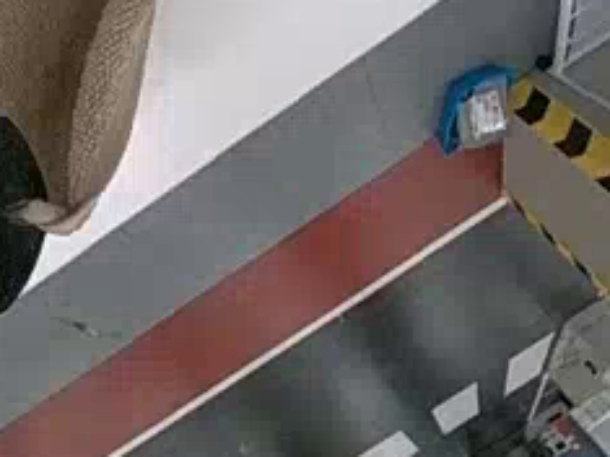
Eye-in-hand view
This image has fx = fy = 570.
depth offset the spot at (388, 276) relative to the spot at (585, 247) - 0.48 m.
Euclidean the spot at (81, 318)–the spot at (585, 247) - 1.98 m.
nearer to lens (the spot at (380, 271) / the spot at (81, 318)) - The spot at (81, 318).
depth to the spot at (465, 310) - 4.04 m.
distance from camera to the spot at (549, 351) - 6.84 m.
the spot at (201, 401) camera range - 2.90 m.
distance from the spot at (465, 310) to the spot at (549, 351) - 3.36 m.
